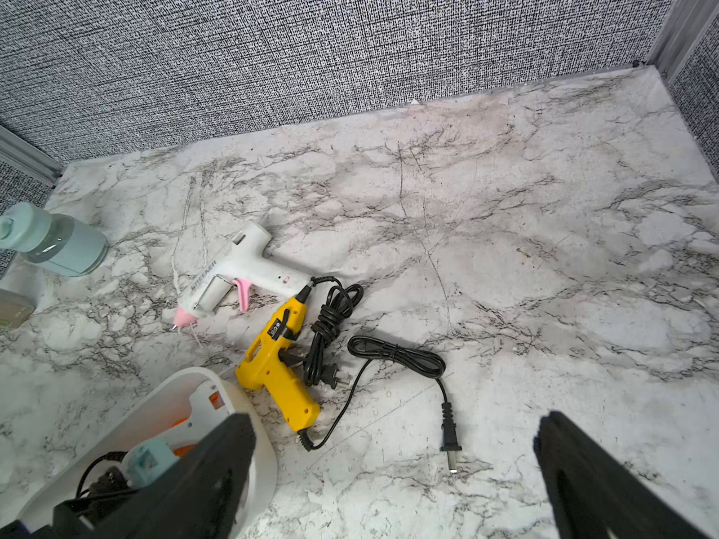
### what is distance of the white glue gun located at (250, 272) to the camera
I'd estimate 40.2 cm.

### Is the black label located at (275, 331) further left than the gripper is? Answer yes or no.
yes

### What left-right shift would put the TCP in line with the yellow glue gun located at (277, 373)?
13.6 cm left to line up with the yellow glue gun located at (277, 373).

### Ignoring left-right and up-down, how far ahead of the fingers along the gripper's axis is the black label located at (275, 331)?
About 22.3 cm along the axis.

### Suppose you drive the end effector forward by 30 cm. Would you still come up short of the yellow glue gun located at (277, 373)? Answer yes or no.
no

### what sideways move puts the gripper in line with the white glue gun located at (250, 272)?
19.5 cm left, roughly.

